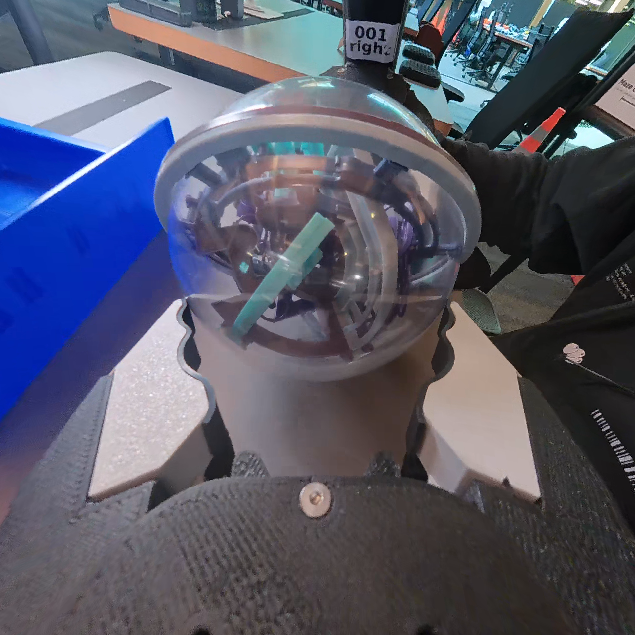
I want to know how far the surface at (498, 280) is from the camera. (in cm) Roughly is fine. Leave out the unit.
80
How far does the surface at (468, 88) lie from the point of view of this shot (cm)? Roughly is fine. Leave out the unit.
463
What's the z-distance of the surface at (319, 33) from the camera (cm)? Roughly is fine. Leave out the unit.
89
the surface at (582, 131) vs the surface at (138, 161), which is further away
surface at (582, 131)
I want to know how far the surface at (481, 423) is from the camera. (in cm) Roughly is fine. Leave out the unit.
7
